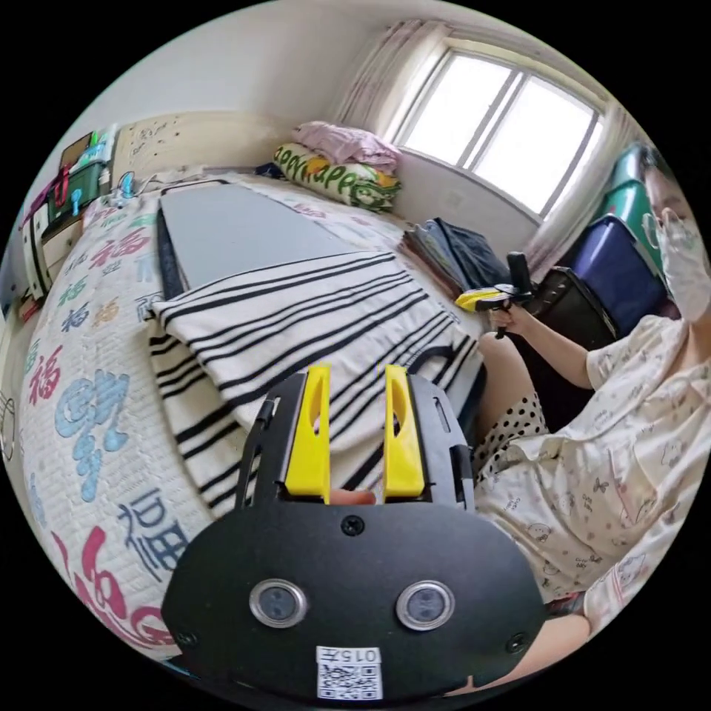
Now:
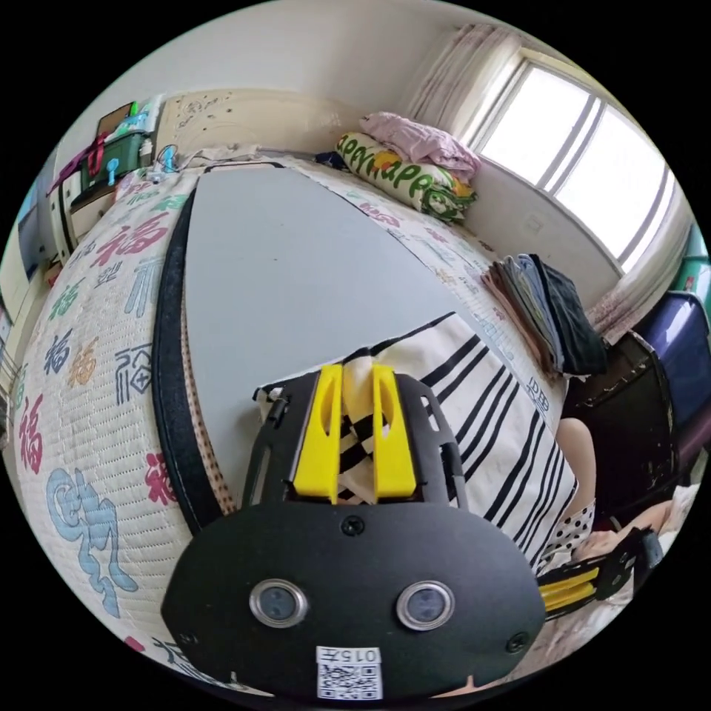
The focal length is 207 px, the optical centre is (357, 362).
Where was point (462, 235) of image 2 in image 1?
[390, 220]
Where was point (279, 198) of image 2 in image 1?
[228, 209]
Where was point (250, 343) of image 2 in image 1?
[220, 284]
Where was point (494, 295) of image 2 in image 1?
[407, 255]
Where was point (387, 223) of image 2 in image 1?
[315, 216]
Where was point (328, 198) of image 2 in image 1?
[266, 204]
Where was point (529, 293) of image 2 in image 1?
[435, 248]
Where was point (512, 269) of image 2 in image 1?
[419, 233]
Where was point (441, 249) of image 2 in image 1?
[363, 230]
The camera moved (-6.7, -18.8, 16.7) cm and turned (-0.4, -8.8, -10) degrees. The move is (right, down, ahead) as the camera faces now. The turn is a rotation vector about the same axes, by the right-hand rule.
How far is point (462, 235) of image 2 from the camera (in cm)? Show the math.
Same point in image 1: (390, 220)
Lens distortion: too large to triangulate
Estimated depth ≈ 122.4 cm
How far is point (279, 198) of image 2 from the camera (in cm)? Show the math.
Same point in image 1: (228, 209)
Lens distortion: too large to triangulate
Estimated depth ≈ 53.1 cm
